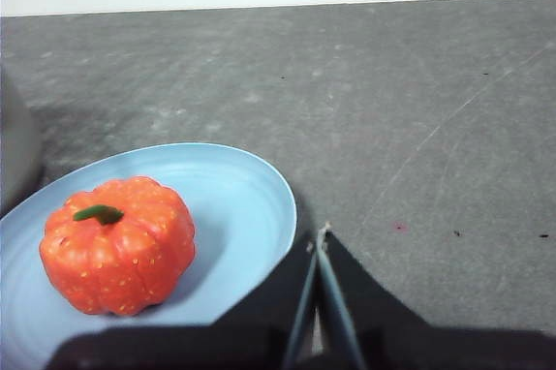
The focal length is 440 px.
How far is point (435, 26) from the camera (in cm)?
60.4
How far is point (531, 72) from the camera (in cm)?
46.7
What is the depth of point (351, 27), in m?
0.631
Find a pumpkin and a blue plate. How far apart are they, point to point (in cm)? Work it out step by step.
Pumpkin: pixel (117, 248), depth ~ 22.3 cm
Blue plate: pixel (239, 201), depth ~ 32.4 cm
Gap in the image plane ~ 4.6 cm
Depth gap = 32.4 - 22.3 = 10.1 cm
Straight-line distance = sqrt(gap in the image plane**2 + depth gap**2) = sqrt(4.6**2 + 10.1**2) = 11.1 cm
